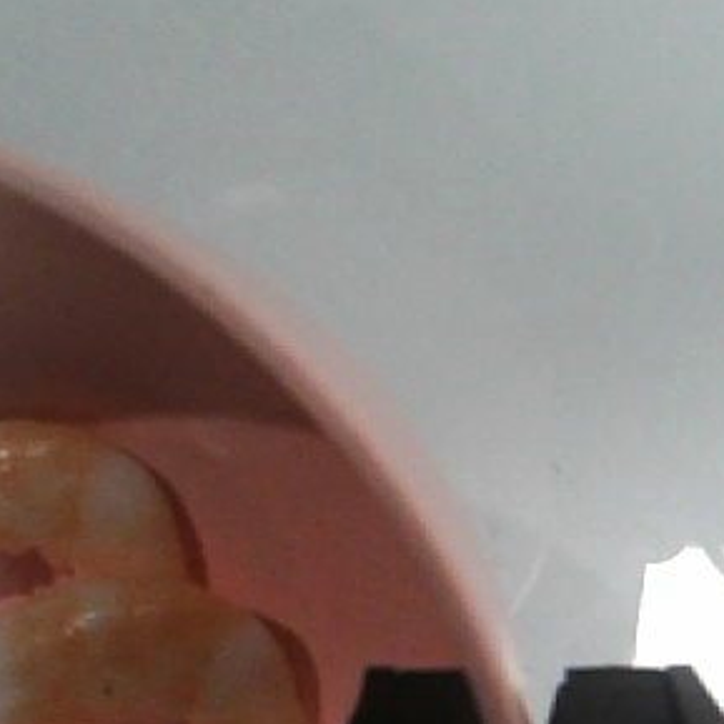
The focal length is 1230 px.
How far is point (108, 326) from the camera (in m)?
0.149
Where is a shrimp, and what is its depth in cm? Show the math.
Position in the image: (1, 489)
Endpoints: (23, 421), (26, 551)
Size in the image = √((26 - 23)² + (551 - 421)²) = 130 px
True size ≈ 1.7 cm
Depth = focal length × true size / size in the image = 1230 × 1.7 / 130 = 16.1 cm
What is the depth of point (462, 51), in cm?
20.5
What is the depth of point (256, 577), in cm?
16.2
